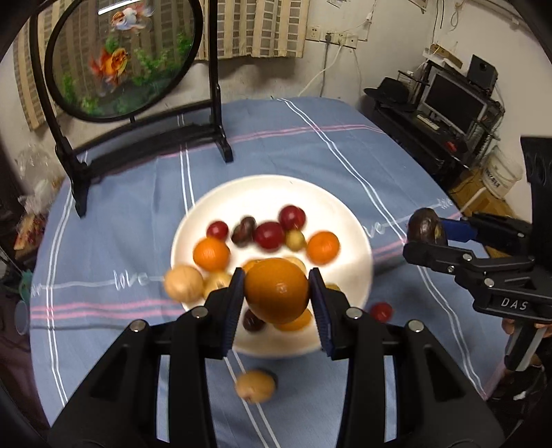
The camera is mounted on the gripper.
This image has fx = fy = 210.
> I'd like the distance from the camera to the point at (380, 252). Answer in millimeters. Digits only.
294
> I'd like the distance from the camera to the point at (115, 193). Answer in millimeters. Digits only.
328
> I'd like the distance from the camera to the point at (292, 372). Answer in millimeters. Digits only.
194
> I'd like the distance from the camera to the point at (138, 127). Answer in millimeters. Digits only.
315
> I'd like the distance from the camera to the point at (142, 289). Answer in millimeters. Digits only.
227
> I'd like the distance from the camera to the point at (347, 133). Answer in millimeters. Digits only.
473
